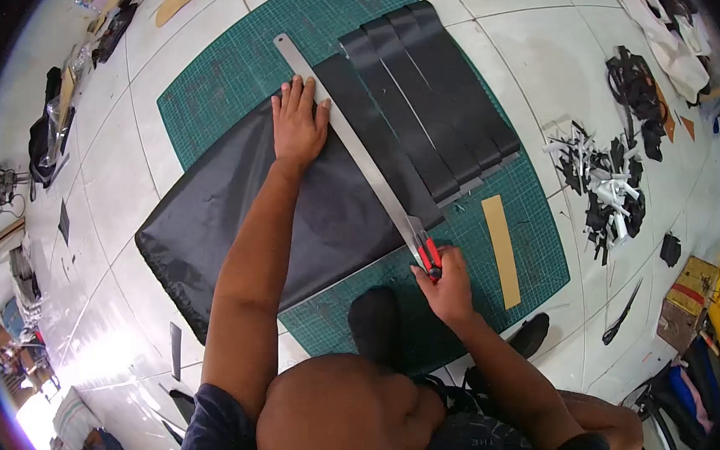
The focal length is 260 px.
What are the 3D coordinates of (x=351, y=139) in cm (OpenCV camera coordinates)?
(-1.5, -14.3, 41.8)

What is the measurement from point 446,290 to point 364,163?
0.806ft

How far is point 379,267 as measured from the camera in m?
0.47

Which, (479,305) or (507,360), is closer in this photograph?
(507,360)

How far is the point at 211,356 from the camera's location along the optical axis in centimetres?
19.3

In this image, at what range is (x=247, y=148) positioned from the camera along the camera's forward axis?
43.0 centimetres

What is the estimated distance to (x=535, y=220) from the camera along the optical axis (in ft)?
1.41

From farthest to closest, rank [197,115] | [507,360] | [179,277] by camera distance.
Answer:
[179,277] > [197,115] > [507,360]

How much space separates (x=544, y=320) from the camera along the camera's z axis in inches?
18.01

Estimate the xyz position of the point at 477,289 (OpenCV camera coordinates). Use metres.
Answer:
(0.231, 0.127, 0.461)

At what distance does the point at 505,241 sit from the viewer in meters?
0.44

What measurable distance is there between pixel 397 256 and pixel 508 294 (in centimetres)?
25.3

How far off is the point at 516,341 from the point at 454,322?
0.26 meters

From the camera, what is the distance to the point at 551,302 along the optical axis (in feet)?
1.50

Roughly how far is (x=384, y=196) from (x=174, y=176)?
0.44m

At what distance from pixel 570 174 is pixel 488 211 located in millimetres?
226

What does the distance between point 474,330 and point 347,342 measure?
0.860 ft

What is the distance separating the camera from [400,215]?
16.70 inches

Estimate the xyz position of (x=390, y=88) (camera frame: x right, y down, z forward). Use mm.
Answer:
(52, -239, 407)

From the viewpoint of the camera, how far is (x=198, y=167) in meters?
0.44

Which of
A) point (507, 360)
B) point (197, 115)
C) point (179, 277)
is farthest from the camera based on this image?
point (179, 277)

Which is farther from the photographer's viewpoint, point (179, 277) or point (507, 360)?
point (179, 277)
